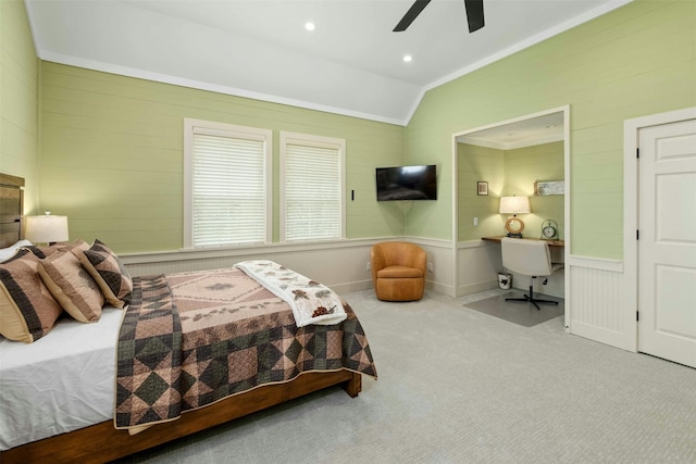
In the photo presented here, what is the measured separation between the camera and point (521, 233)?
5.38m

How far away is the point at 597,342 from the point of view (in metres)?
3.27

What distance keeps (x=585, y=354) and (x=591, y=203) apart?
4.99 feet

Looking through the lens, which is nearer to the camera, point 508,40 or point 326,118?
point 508,40

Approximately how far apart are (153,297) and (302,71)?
3.37 m

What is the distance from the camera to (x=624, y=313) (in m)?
3.11

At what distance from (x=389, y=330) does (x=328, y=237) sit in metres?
1.99

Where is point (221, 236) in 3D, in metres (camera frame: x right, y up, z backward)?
(-1.67, -0.06, -4.20)

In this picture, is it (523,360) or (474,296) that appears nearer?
(523,360)

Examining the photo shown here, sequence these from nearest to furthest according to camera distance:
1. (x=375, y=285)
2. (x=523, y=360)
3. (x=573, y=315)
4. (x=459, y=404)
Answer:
(x=459, y=404) < (x=523, y=360) < (x=573, y=315) < (x=375, y=285)

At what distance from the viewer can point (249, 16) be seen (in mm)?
3279

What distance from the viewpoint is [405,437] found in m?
1.91

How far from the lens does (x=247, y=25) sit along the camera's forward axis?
344 cm

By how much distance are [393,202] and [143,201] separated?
373 cm

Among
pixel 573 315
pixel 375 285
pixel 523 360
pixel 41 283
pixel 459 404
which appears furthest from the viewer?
pixel 375 285

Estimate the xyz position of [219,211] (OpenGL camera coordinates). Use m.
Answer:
(-1.69, 0.27, -4.17)

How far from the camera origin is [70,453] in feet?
5.02

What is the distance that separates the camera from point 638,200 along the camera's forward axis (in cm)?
300

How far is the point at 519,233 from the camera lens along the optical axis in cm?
537

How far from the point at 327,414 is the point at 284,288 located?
0.92m

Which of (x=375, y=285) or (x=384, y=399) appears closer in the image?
(x=384, y=399)

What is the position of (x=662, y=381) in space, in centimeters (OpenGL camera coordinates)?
(249, -119, -251)

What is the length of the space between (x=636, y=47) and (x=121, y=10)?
16.2 feet
